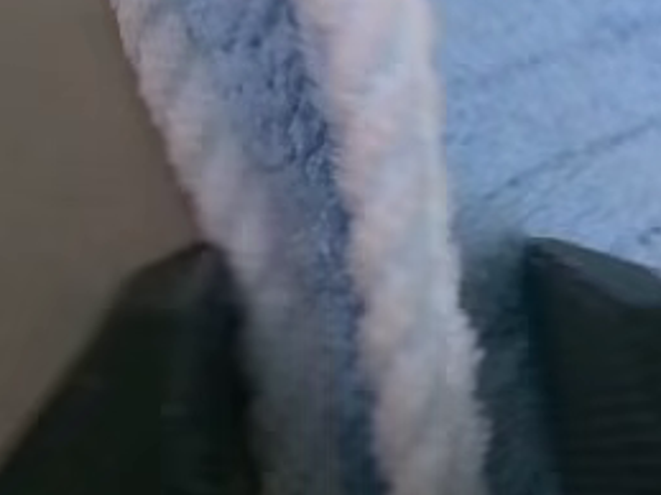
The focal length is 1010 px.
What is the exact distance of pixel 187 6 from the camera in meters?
0.102

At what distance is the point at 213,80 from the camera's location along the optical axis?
100 millimetres

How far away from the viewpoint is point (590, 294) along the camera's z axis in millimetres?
83

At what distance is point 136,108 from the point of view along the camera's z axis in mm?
100

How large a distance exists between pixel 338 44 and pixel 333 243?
1.8cm

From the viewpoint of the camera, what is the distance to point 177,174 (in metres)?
0.099

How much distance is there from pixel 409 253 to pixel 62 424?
31mm

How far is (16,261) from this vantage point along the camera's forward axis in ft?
0.304

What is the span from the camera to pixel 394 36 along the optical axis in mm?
87

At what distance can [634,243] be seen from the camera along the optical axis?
11.5cm

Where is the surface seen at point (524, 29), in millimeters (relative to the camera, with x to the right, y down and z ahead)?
(22, -25, 116)

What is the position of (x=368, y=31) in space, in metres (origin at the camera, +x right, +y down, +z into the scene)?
(0.003, -0.019, 0.087)

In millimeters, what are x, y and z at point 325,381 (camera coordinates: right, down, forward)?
(-1, 12, 91)

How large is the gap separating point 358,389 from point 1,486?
0.033m

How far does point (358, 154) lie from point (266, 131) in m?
0.013

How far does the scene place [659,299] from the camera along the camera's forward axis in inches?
3.22

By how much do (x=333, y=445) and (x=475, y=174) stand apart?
0.110ft

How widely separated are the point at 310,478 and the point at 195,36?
0.045 meters
